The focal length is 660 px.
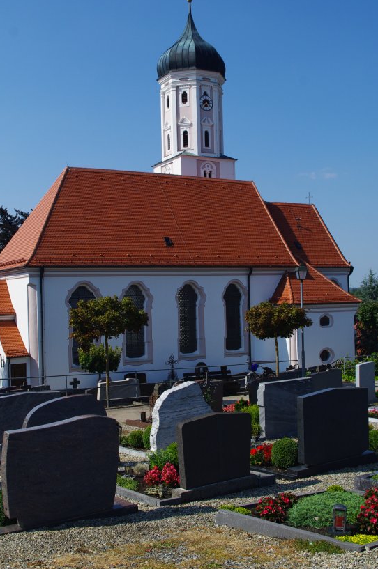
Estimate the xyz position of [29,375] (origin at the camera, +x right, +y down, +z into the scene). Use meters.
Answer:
(-6.74, 3.86, 27.58)

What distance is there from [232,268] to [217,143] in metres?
16.0

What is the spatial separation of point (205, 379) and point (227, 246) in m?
7.20

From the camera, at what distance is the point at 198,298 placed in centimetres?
3177

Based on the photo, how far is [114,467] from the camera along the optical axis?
405 inches

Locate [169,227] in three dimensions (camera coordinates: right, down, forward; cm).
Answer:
(-98, -281, 3224)

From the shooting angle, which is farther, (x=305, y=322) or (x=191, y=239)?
(x=191, y=239)

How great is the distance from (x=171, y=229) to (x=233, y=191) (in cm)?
568

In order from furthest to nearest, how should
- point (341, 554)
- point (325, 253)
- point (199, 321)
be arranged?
1. point (325, 253)
2. point (199, 321)
3. point (341, 554)

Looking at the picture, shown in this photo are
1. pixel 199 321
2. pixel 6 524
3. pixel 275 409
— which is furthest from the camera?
pixel 199 321

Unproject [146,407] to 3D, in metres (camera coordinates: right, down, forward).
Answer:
(-1.59, 4.59, 24.34)

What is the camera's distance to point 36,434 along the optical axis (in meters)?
9.61

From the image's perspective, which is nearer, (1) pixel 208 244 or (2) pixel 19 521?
(2) pixel 19 521

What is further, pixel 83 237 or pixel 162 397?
pixel 83 237

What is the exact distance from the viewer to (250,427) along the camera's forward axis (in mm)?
12492

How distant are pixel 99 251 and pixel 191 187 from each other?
789cm

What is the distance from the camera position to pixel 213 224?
33.7m

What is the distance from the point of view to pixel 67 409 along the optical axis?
492 inches

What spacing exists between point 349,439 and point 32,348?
16946 mm

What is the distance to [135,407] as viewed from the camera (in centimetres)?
2444

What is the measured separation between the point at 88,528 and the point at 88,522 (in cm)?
43

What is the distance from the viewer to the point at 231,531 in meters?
9.52

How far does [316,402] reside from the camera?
44.0ft
